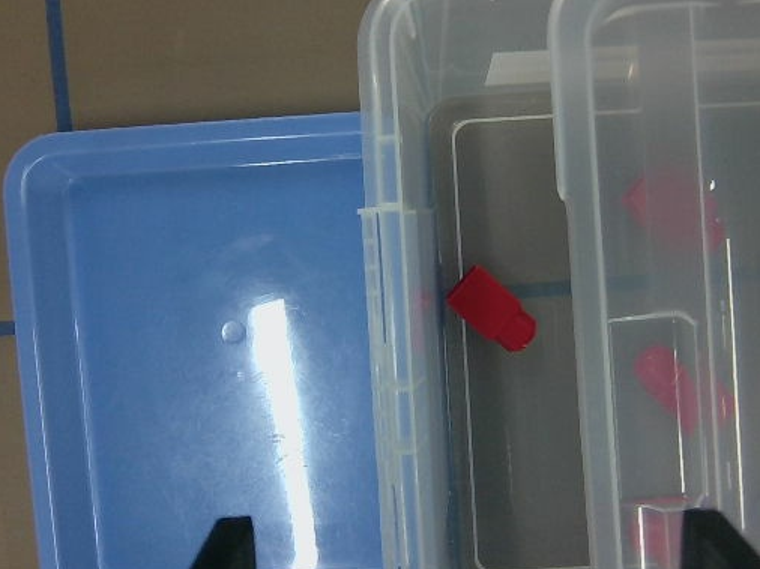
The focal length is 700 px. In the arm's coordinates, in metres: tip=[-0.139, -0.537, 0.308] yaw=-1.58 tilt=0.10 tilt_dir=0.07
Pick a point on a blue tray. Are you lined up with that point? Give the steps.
Blue tray: at (186, 255)
Going straight down, the gripper lands at: (436, 357)
Offset right in the picture: about -0.166 m
Offset up in the picture: about 0.071 m
Picture right, in the arm's axes = (cos(yaw), sin(yaw)) = (cos(-1.58), sin(-1.58)) = (-0.009, -1.000)
Picture up, in the arm's axes = (-sin(yaw), cos(yaw)) = (1.000, -0.009)
Move = offset right * picture right + offset up * picture up = -0.166 * (-0.009, -1.000) + 0.071 * (1.000, -0.009) = (0.072, 0.165) m
Goal = tip + move = (-0.139, -0.537) + (0.072, 0.165) = (-0.067, -0.372) m
Distance to move = sqrt(0.072^2 + 0.165^2) = 0.180 m
Lined up (within 0.02 m)? 0.180 >= 0.02, so no
